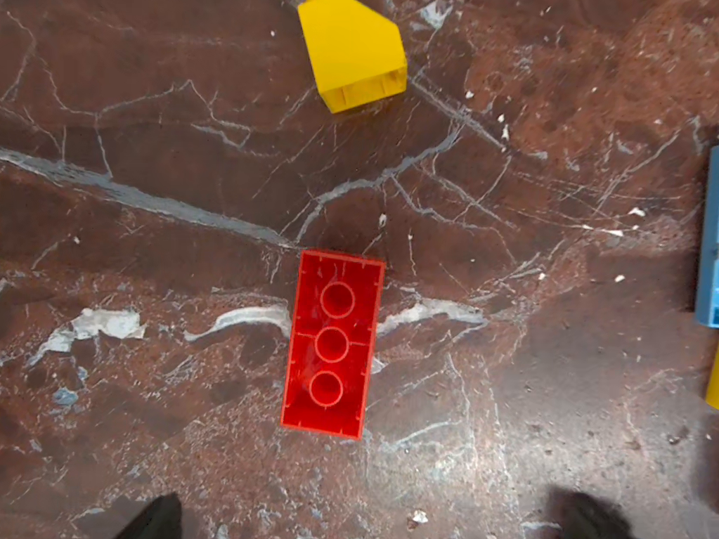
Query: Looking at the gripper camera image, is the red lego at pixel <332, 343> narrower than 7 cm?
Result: yes
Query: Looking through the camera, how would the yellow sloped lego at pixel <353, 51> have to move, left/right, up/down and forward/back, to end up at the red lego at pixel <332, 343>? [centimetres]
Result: 0.9 left, 9.6 down, 1.8 forward
